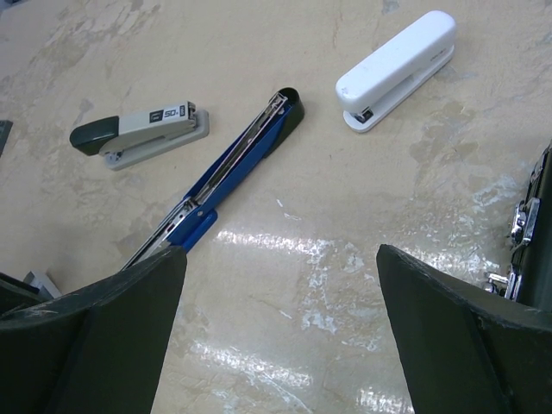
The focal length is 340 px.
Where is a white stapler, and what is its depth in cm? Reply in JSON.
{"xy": [384, 79], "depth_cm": 25.4}
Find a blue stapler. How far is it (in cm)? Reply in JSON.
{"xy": [192, 217], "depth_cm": 32.4}
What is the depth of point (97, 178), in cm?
43.1
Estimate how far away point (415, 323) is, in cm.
10.7
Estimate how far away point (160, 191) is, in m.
0.380
